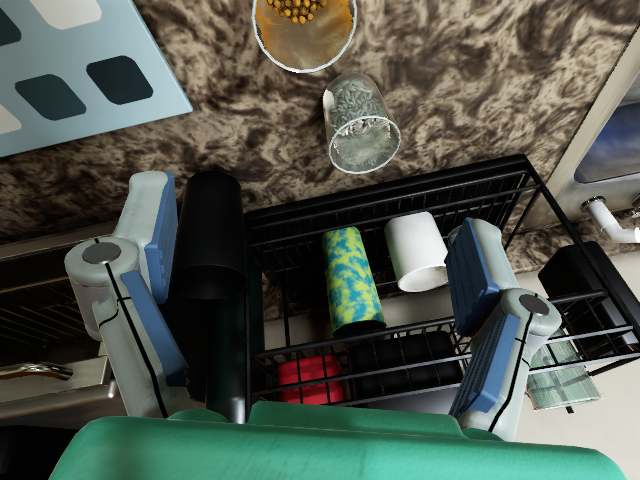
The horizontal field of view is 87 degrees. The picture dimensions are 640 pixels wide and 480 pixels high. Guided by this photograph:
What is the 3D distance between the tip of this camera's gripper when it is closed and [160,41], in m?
0.28

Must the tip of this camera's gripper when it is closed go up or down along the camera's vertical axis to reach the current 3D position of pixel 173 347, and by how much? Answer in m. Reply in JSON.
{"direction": "down", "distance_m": 0.025}

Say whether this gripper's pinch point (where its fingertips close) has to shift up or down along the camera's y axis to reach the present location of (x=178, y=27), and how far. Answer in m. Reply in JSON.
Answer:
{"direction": "up", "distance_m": 0.176}

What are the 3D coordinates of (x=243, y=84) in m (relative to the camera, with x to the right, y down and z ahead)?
(-0.076, -0.155, 0.339)

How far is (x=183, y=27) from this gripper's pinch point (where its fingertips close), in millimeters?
267

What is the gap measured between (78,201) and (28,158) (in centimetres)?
7.6

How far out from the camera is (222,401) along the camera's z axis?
1.366 ft

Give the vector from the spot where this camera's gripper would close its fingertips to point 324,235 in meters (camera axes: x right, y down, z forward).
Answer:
(0.006, -0.002, 0.381)

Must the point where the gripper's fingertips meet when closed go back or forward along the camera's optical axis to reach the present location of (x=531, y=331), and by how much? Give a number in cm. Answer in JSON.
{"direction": "back", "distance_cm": 3.9}

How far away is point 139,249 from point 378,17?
0.31m

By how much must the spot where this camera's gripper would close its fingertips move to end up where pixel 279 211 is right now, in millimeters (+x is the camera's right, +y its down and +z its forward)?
(-59, -36, 361)

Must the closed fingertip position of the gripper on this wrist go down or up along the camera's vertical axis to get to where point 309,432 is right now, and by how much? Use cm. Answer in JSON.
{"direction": "down", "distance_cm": 2.9}

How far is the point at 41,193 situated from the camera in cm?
42.2

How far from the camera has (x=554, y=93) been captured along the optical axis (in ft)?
1.31

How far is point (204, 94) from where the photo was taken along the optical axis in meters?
0.34

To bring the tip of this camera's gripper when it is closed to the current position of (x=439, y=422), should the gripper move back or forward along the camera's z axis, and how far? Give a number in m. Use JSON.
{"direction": "back", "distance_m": 0.076}

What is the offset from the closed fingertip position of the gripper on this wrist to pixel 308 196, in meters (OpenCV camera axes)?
(-0.017, -0.058, 0.365)

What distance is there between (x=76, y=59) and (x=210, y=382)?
0.38 metres

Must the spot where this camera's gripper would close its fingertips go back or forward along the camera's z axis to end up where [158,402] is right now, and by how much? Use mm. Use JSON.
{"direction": "back", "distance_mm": 66}

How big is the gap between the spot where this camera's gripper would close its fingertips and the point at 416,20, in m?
0.28
